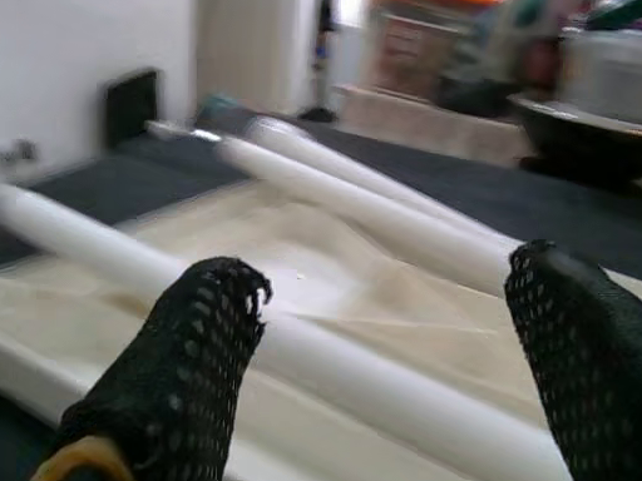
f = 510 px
Would you say the spot at pixel (365, 281) or the spot at pixel (617, 439) is farther from the camera? It would be the spot at pixel (365, 281).
Say how far the spot at pixel (295, 214) is from the spot at pixel (617, 439). Report lengths in cm. Close to 35.2 centimetres.
What's the spatial distance between the spot at pixel (215, 471) and the spot at pixel (503, 59)? Report lengths in cm. It's about 115.8 centimetres.
Find the distance between the spot at pixel (557, 368) and the camera. Report lengths in cm. Approximately 7.7 centimetres.
How far is the spot at pixel (503, 59) from where the picture was taken? Report lengths in cm. About 107.3 centimetres from the camera.
i need the depth for the spot at pixel (215, 471)
Report lengths in cm. It's about 7.3 centimetres away.
Which has the lower depth value, the spot at pixel (149, 340) or the spot at pixel (295, 214)? The spot at pixel (149, 340) is closer to the camera.
